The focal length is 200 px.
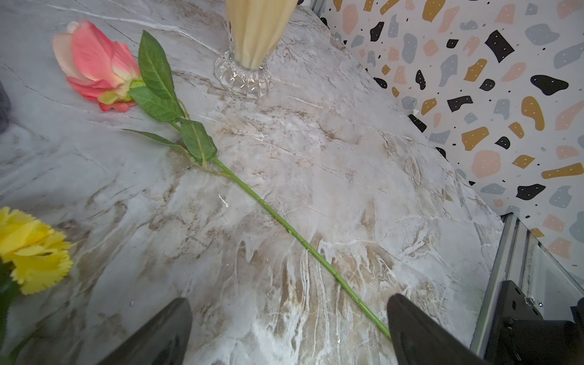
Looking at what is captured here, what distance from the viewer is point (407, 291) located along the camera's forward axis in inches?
10.18

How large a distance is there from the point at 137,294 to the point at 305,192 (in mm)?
192

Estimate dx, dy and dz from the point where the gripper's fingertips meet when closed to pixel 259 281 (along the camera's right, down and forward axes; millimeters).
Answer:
(-28, 33, 103)

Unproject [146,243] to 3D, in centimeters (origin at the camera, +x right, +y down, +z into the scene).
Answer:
(-12.3, 4.3, 17.8)

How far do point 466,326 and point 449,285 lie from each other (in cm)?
4.7

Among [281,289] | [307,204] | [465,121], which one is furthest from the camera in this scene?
[465,121]

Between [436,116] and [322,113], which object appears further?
[436,116]

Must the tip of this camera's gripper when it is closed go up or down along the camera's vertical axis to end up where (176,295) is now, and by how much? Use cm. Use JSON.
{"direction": "down", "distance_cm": 3.1}

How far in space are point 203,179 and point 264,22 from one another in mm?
180

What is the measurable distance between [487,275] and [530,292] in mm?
103

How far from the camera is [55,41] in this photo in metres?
0.179

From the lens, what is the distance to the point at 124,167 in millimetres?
200

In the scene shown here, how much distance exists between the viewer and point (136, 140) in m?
0.216

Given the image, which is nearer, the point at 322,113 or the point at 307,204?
the point at 307,204

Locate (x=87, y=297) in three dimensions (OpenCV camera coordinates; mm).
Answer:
(-148, 73, 150)

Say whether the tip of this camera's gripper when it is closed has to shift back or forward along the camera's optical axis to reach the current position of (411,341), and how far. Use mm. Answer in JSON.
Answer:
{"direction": "back", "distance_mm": 18}

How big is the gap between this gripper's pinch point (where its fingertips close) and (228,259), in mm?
118

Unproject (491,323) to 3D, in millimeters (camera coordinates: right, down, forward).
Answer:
(282, 173, 283)

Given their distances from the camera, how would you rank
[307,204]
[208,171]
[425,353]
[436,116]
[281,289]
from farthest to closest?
[436,116] → [307,204] → [208,171] → [281,289] → [425,353]

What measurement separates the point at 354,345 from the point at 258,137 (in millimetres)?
250

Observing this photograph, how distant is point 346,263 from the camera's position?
0.244 meters

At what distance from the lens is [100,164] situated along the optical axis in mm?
193

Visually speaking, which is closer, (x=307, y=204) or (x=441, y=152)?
(x=307, y=204)

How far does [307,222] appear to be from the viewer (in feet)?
0.819

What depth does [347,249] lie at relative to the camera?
25.4 cm

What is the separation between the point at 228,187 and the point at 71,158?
14.0 cm

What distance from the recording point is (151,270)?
171 millimetres
